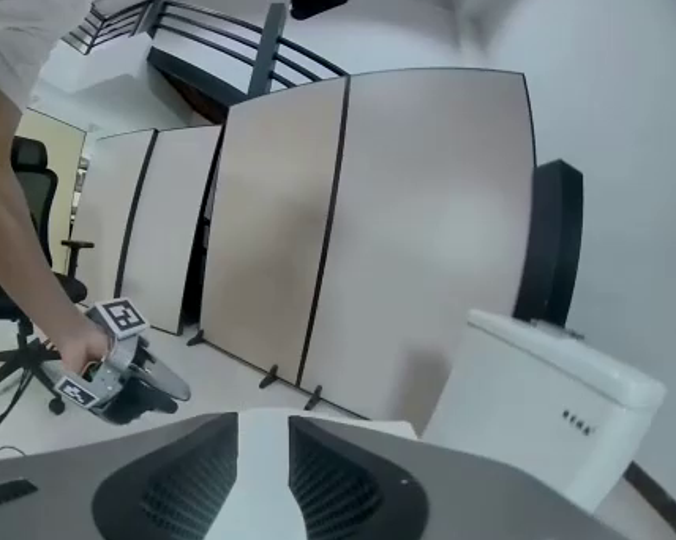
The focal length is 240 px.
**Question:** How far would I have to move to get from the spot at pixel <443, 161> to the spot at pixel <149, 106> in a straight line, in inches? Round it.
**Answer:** About 129 in.

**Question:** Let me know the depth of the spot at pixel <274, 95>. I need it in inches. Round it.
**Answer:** About 51 in.

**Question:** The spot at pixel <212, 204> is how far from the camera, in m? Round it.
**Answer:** About 1.46 m.

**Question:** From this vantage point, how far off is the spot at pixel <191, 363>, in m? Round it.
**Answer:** About 1.28 m.

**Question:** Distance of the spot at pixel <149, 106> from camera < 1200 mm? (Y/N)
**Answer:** N.

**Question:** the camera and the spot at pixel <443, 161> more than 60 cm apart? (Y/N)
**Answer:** Y.

